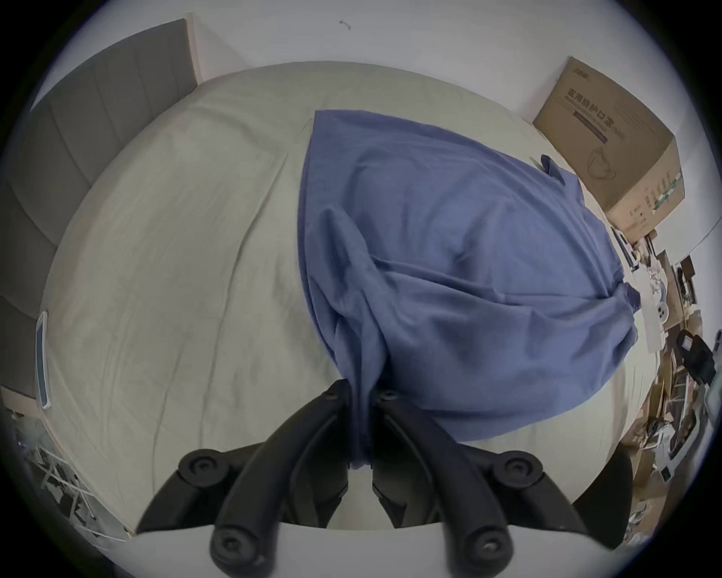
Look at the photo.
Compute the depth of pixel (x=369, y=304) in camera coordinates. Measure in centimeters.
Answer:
Approximately 11.9 cm.
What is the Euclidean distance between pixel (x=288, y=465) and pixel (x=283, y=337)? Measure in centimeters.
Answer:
That's roughly 8.5 cm.
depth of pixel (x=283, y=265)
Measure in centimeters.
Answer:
Looks like 14.0 cm.
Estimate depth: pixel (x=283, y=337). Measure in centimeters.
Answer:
About 12.3 cm.
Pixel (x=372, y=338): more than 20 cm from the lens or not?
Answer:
No
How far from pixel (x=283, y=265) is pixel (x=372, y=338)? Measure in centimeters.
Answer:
Close to 7.8 cm.
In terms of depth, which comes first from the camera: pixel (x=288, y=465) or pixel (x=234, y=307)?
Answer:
Looks like pixel (x=288, y=465).
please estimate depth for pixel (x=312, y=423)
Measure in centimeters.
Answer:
Estimated at 6.6 cm.
